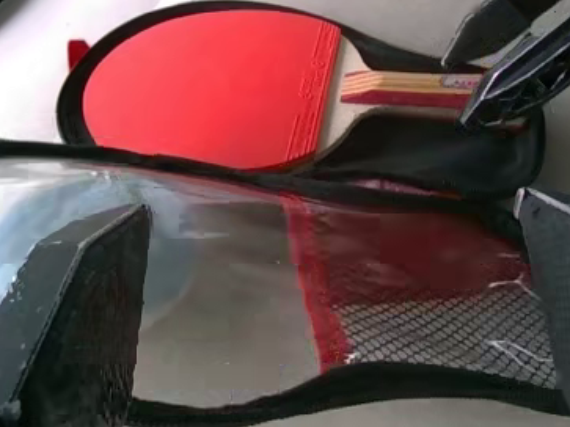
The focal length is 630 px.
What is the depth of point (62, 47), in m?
0.400
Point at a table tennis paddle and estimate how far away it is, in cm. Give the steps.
Pixel: (245, 87)
Endpoints: (80, 60), (454, 119)
Size in pixels = sqrt((454 - 80)**2 + (119 - 60)**2) = 379 px
Physical size ~ 22.4 cm
Distance from the camera = focal length * physical size / size in pixels = 630 * 22.4 / 379 = 37.2 cm
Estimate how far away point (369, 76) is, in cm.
33.7
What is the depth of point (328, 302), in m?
0.257
